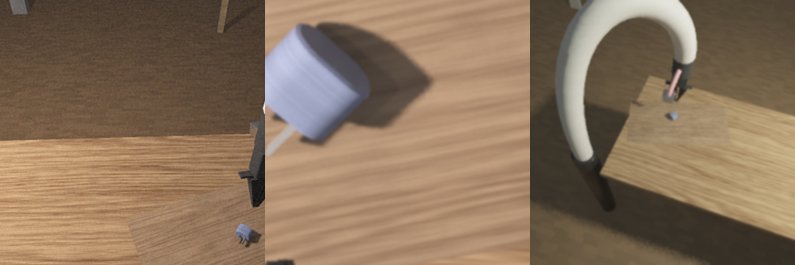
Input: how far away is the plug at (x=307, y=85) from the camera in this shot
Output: 20.9 cm
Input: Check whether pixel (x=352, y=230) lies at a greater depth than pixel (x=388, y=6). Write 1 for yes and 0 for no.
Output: 1
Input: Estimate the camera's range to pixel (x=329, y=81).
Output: 20.9 cm
